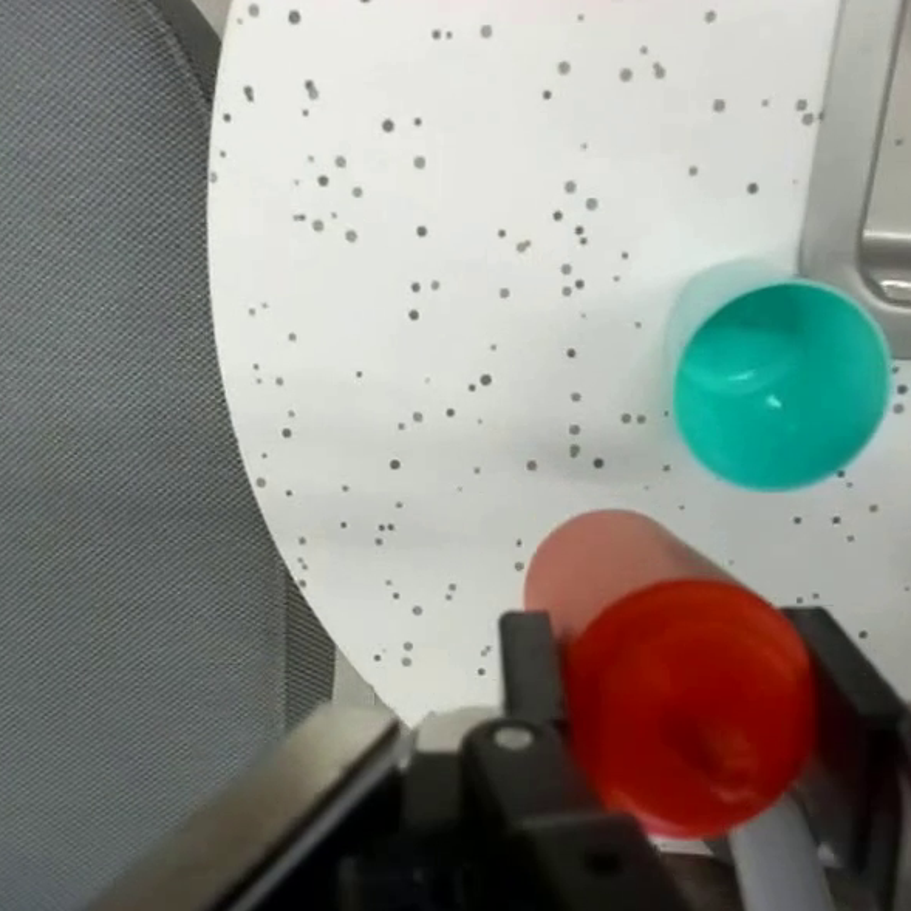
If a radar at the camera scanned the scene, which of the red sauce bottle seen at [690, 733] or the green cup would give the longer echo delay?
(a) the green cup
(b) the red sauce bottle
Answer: a
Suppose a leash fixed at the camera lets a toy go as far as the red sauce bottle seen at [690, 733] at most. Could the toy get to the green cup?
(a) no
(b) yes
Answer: a
